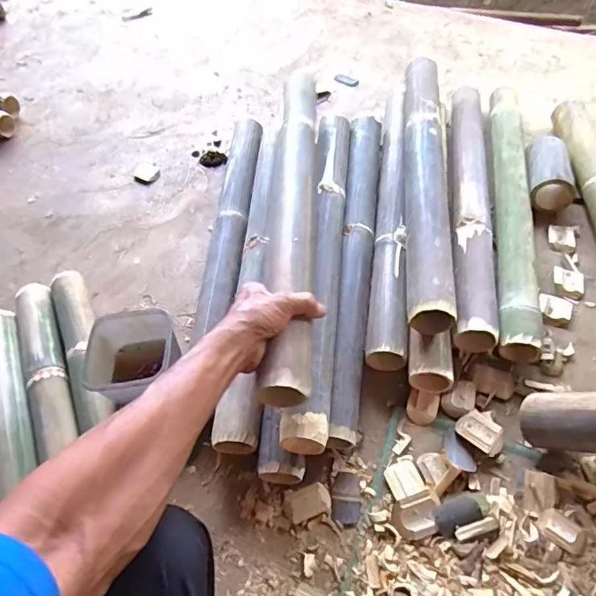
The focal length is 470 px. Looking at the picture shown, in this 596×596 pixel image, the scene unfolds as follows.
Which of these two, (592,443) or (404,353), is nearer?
(592,443)

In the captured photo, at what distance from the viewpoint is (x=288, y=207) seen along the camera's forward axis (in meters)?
0.647

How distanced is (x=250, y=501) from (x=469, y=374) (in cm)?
35.9

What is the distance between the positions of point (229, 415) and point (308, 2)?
50.87 inches

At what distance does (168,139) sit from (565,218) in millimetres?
834

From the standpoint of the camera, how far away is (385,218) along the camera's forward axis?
0.823 metres

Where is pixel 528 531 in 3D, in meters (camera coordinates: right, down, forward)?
(0.276, 0.279, 0.565)

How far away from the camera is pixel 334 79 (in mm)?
1162

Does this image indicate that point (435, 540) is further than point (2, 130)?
No

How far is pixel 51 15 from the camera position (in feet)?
4.728

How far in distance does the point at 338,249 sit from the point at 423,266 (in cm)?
14.1

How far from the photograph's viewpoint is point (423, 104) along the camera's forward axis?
34.79 inches

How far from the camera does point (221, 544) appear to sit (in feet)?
1.968

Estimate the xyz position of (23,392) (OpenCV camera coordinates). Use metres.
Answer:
(-0.399, 0.138, 0.688)

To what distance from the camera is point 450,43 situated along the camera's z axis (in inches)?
48.10

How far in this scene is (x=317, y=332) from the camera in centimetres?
63.2

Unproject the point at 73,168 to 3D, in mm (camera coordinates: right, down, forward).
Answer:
(-494, -286, 1042)

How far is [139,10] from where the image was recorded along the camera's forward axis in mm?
1423

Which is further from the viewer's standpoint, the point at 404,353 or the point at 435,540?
the point at 404,353

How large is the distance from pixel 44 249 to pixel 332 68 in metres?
0.802

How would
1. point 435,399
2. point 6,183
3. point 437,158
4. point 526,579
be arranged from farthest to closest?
1. point 6,183
2. point 437,158
3. point 435,399
4. point 526,579

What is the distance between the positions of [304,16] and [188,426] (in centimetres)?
134.1

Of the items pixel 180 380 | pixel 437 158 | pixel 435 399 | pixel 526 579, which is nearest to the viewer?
pixel 180 380
